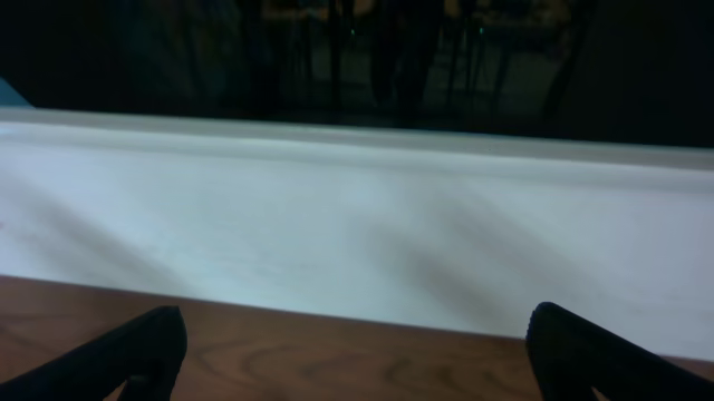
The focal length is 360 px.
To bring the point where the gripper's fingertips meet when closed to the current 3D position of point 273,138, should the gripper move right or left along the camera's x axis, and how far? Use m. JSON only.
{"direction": "left", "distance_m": 0.099}

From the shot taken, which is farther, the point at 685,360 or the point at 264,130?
the point at 685,360

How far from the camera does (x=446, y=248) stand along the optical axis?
0.527m

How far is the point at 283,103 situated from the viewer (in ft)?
1.701

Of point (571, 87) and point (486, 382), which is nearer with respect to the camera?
point (571, 87)

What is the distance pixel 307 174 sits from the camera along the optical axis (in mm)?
471

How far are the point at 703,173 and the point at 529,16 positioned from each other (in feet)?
0.858

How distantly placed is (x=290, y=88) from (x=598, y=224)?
1.463ft

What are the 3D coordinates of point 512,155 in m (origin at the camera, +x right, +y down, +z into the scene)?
(0.186, -0.051, 0.423)

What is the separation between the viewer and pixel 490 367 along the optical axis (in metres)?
0.612

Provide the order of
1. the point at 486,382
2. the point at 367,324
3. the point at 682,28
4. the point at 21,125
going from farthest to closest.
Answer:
the point at 367,324, the point at 486,382, the point at 21,125, the point at 682,28

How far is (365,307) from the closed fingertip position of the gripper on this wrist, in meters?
0.586

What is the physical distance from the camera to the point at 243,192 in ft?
1.657

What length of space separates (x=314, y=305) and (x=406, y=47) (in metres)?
0.469

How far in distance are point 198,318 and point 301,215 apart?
0.347 metres

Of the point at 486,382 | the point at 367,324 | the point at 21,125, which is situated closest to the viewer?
the point at 21,125

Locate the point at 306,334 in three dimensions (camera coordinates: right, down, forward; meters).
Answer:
(-0.087, 0.249, 0.661)

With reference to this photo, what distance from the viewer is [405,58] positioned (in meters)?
0.464

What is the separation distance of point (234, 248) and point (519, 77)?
488 mm

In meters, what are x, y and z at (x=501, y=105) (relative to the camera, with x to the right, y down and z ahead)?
(0.198, -0.126, 0.483)

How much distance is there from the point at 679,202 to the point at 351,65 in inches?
17.03

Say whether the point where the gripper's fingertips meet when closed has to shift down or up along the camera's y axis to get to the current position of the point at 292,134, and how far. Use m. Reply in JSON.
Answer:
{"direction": "up", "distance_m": 0.116}

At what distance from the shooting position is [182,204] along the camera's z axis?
0.539m

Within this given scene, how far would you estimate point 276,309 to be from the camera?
701 millimetres

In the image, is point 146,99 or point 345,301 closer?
point 146,99

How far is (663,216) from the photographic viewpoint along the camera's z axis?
44.1cm

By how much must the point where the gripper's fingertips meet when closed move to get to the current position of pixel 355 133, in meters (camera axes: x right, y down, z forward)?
(0.002, -0.118, 0.365)
